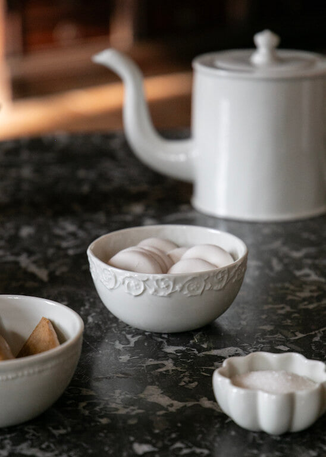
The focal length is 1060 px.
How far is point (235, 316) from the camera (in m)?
0.801
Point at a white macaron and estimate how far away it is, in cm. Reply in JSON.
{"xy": [135, 261], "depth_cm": 74.9}
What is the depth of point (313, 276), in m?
0.895
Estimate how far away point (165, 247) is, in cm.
79.8
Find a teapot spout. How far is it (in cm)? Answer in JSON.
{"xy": [143, 125], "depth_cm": 112.5}
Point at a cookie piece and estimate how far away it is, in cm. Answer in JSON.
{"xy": [40, 339], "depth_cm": 67.8}
